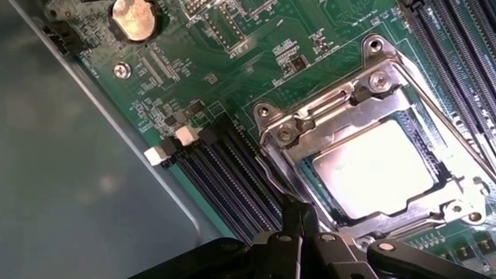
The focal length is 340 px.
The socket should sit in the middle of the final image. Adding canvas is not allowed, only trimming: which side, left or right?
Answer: left
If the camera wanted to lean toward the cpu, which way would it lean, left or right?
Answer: right
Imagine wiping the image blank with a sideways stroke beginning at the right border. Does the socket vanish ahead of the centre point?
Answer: yes
